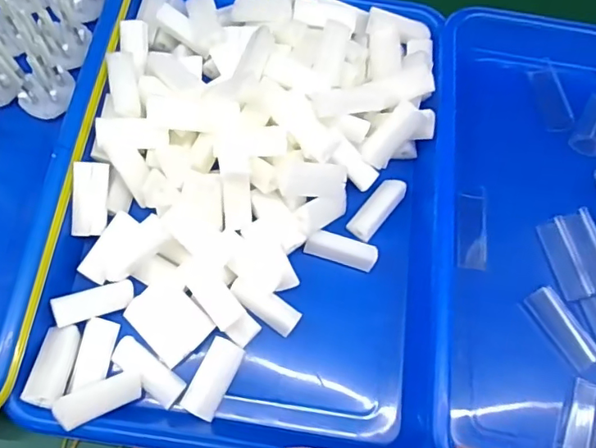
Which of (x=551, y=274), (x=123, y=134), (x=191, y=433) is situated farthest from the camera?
(x=551, y=274)

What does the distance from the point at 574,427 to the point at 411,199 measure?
6.69 inches

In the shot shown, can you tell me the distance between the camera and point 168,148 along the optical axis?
33.6 cm

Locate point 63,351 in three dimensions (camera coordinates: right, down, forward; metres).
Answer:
(-0.132, 0.072, 0.282)

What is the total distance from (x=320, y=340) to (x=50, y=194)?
187 millimetres

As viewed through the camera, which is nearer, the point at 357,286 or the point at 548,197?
the point at 357,286

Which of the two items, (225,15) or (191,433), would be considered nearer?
(191,433)

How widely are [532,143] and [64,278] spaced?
337mm

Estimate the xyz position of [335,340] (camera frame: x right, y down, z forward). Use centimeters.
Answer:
(2.4, 7.4, 33.1)

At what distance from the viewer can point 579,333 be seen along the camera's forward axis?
0.345 metres

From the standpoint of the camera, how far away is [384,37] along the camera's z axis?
380 mm

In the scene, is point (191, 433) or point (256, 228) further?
point (256, 228)

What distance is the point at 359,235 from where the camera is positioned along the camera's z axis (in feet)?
1.137

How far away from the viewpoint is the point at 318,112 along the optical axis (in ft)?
1.101

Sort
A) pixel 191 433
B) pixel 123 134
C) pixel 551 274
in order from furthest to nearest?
pixel 551 274
pixel 123 134
pixel 191 433

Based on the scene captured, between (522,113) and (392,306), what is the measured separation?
0.598 feet

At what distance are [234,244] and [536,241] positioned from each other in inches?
8.28

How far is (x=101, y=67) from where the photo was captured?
0.334 m

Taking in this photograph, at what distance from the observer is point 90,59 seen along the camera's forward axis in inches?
13.22

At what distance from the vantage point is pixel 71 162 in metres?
0.306

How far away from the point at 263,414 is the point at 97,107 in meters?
0.220

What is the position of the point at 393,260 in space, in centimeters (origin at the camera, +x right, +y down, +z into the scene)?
(6.3, 2.4, 35.2)

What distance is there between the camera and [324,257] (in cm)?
34.1
